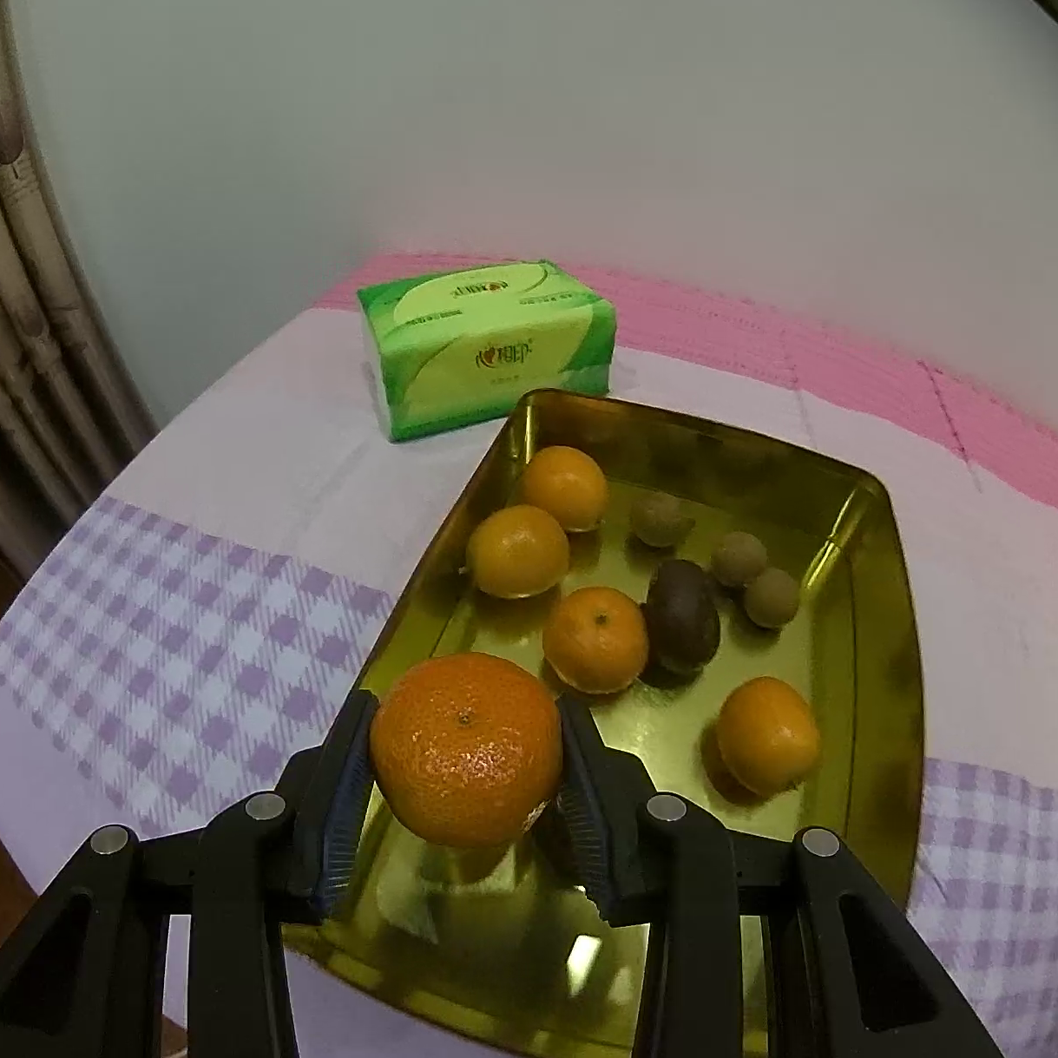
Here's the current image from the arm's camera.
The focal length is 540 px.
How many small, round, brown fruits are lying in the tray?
There are three small brown fruits in the tray.
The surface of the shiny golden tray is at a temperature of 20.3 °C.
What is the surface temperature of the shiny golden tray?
The tray's surface temperature is 20.3 °C.
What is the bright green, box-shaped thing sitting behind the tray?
It is a pack of tissues.
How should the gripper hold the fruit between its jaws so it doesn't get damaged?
Gently, without squeezing hard.
